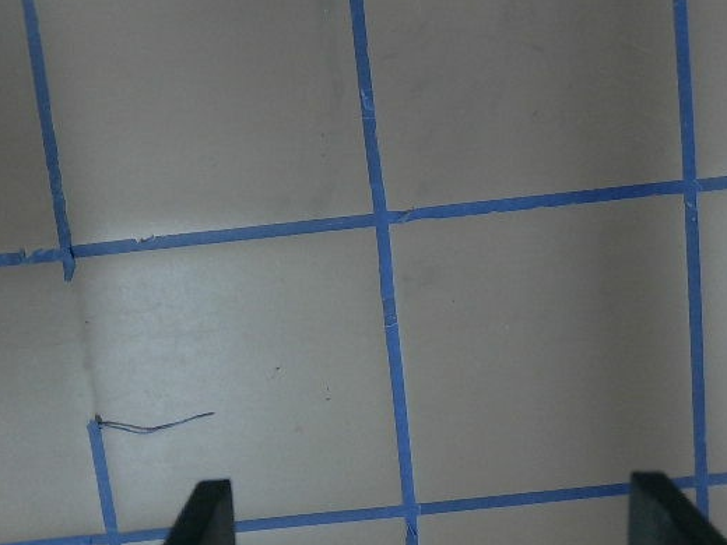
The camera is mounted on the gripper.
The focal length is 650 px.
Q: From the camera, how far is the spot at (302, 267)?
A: 508 mm
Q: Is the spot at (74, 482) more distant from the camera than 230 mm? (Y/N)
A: Y
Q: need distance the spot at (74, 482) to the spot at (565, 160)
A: 470 mm
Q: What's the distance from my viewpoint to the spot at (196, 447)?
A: 534 mm
